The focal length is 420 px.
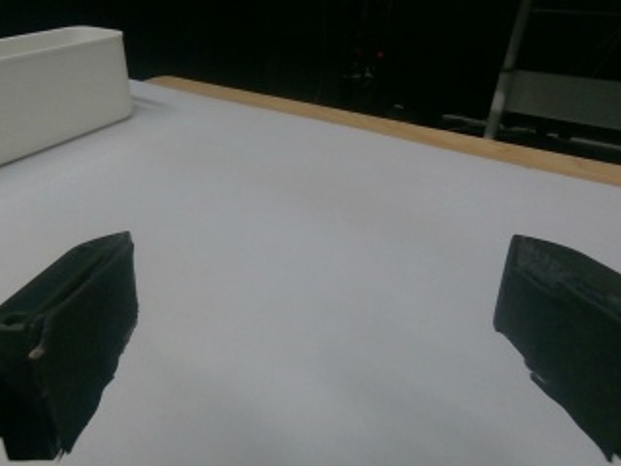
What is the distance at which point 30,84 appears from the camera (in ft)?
1.236

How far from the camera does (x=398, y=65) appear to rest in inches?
80.18

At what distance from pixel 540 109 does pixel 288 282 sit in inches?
63.89

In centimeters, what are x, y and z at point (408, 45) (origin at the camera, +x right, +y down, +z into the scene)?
(44.0, -85.3, 196.0)

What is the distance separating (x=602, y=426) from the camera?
70 millimetres

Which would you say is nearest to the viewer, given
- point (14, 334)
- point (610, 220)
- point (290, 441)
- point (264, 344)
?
point (14, 334)

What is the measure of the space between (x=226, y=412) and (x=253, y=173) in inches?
9.48

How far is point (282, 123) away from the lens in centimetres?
49.2

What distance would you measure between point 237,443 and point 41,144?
14.87 inches

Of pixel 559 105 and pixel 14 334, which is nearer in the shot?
pixel 14 334

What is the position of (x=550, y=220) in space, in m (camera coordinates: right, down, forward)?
(0.181, -0.010, 0.337)

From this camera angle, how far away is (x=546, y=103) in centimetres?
156.3

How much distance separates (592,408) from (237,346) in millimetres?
178

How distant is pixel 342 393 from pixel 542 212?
235 mm

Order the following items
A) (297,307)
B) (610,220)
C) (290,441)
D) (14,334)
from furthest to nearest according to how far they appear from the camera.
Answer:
(610,220) → (297,307) → (290,441) → (14,334)

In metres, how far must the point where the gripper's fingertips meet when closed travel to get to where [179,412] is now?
0.125

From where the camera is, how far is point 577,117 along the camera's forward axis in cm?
153.5

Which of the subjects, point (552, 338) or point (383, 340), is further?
point (383, 340)

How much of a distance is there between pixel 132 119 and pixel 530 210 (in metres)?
0.430

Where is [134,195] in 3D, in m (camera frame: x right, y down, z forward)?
(-0.152, -0.033, 0.352)

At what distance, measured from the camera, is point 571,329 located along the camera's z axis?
0.075 m

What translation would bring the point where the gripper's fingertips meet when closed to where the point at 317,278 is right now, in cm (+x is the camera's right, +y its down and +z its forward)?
(0.5, 2.3, 16.0)

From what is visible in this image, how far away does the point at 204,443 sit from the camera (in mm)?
180

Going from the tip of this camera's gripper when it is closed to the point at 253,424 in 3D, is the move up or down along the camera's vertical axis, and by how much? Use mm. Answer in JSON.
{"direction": "down", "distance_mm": 80}

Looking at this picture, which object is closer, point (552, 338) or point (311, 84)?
point (552, 338)

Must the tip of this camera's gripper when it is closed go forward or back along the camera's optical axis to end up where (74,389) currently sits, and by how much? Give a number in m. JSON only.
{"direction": "back", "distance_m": 0.048}

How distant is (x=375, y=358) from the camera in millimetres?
224
